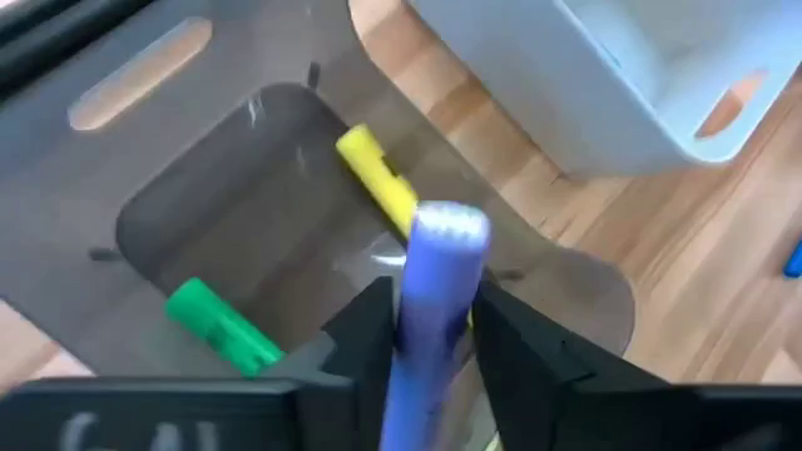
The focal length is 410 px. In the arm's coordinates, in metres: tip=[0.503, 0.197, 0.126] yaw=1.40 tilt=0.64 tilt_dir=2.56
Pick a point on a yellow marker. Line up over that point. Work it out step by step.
Yellow marker: at (375, 188)
Going straight down, the gripper lands at: (441, 300)
Offset right in the picture ≈ -0.002 m
Offset up in the picture ≈ 0.059 m
Picture right, in the arm's axes = (cos(yaw), sin(yaw)) = (cos(1.40), sin(1.40)) = (0.170, 0.985)
Picture up, in the arm's axes = (-sin(yaw), cos(yaw)) = (-0.985, 0.170)
Move = offset right * picture right + offset up * picture up = -0.002 * (0.170, 0.985) + 0.059 * (-0.985, 0.170) = (-0.058, 0.008) m
Target = tip + move = (0.503, 0.197) + (-0.058, 0.008) = (0.445, 0.205) m
Distance to move = sqrt((-0.058)^2 + 0.008^2) = 0.059 m
Lined up before moving (within 0.02 m)? 0.059 >= 0.02, so no
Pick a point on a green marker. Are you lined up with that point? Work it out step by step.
Green marker: at (221, 327)
Going straight down, the gripper lands at: (441, 300)
Offset right in the picture ≈ -0.066 m
Offset up in the picture ≈ -0.008 m
Picture right, in the arm's axes = (cos(yaw), sin(yaw)) = (cos(1.40), sin(1.40)) = (0.170, 0.985)
Picture up, in the arm's axes = (-sin(yaw), cos(yaw)) = (-0.985, 0.170)
Move = offset right * picture right + offset up * picture up = -0.066 * (0.170, 0.985) + (-0.008) * (-0.985, 0.170) = (-0.003, -0.066) m
Target = tip + move = (0.503, 0.197) + (-0.003, -0.066) = (0.500, 0.131) m
Distance to move = sqrt((-0.003)^2 + (-0.066)^2) = 0.066 m
Lined up (within 0.02 m)? 0.066 >= 0.02, so no
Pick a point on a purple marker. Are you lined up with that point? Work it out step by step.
Purple marker: at (431, 271)
Going straight down, the gripper lands at: (441, 300)
Offset right in the picture ≈ -0.010 m
Offset up in the picture ≈ 0.004 m
Picture right, in the arm's axes = (cos(yaw), sin(yaw)) = (cos(1.40), sin(1.40)) = (0.170, 0.985)
Picture up, in the arm's axes = (-sin(yaw), cos(yaw)) = (-0.985, 0.170)
Move = offset right * picture right + offset up * picture up = -0.010 * (0.170, 0.985) + 0.004 * (-0.985, 0.170) = (-0.006, -0.009) m
Target = tip + move = (0.503, 0.197) + (-0.006, -0.009) = (0.497, 0.188) m
Distance to move = sqrt((-0.006)^2 + (-0.009)^2) = 0.011 m
Lined up (within 0.02 m)? 0.011 < 0.02, so yes
